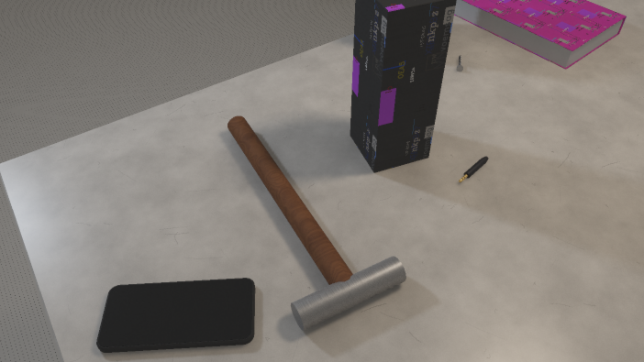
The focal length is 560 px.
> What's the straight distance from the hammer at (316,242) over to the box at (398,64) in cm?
That's roughly 19.5 centimetres.
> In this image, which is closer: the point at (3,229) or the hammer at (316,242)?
The hammer at (316,242) is nearer.
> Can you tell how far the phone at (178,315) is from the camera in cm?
Roughly 51.6 centimetres from the viewpoint.
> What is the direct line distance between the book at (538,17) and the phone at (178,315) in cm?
Around 67.3 centimetres, point to point.
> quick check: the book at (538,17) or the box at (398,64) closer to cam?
the box
